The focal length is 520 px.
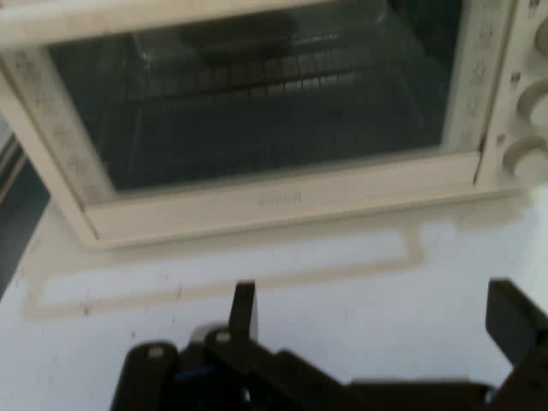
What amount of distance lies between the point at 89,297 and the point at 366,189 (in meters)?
0.303

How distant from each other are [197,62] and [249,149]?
0.097m

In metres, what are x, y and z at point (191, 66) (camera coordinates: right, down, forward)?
(-0.071, -0.118, 0.442)

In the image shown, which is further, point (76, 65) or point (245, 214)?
point (245, 214)

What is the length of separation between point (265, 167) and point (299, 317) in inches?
5.80

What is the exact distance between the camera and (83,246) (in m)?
0.550

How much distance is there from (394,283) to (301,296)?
8.9 cm

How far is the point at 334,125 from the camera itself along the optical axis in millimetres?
487

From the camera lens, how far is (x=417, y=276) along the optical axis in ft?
1.642

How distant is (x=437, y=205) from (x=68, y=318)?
399 millimetres

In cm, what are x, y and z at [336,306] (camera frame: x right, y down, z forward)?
(5.8, 9.6, 48.6)

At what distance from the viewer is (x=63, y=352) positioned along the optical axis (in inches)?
19.19

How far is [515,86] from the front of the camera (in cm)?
44.3

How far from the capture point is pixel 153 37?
415mm

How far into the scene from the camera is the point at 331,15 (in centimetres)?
42.1

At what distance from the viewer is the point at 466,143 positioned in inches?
19.40

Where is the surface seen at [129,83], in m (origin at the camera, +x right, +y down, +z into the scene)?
(-0.123, -0.103, 0.442)

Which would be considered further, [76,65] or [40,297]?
[40,297]

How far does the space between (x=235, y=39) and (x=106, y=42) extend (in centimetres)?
10.2

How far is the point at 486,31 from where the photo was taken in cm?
41.1

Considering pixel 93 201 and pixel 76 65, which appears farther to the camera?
pixel 93 201
